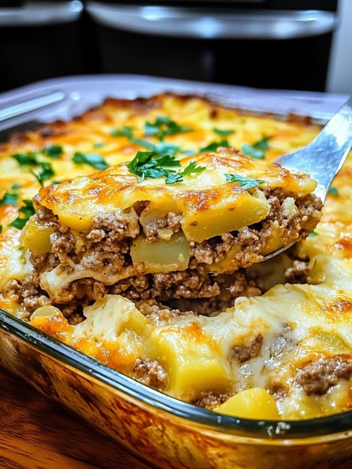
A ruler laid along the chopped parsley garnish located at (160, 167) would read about 0.03 metres.
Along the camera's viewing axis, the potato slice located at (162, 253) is 0.30 metres out.
